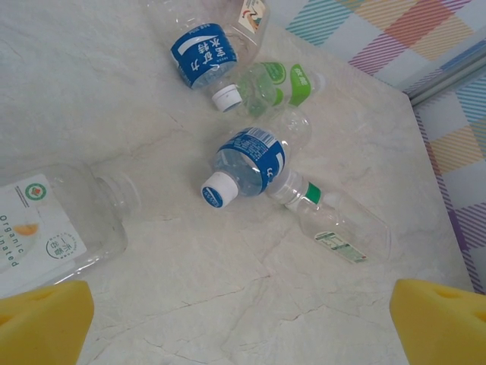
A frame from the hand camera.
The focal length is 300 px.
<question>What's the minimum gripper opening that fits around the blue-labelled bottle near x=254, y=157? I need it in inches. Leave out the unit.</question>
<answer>2.3</answer>
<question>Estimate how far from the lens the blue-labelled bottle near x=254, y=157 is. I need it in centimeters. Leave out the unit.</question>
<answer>28.7</answer>
